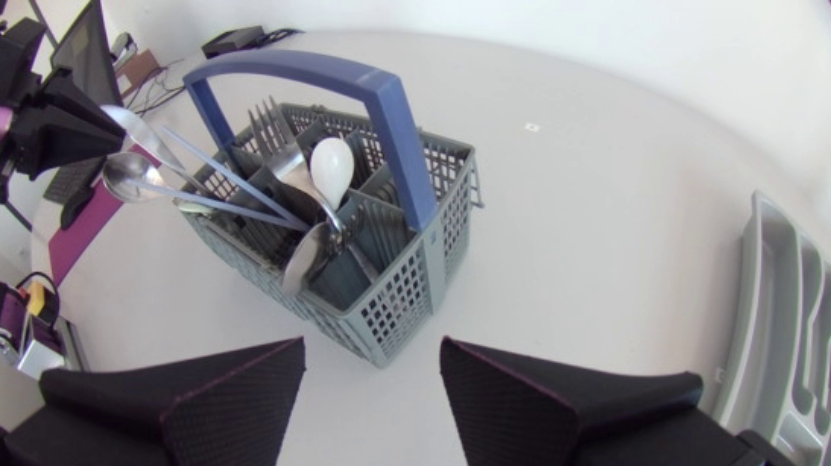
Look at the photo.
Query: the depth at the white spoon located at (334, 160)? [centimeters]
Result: about 21.5 cm
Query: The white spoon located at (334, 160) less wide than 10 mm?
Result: no
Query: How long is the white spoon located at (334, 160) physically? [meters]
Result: about 0.047 m
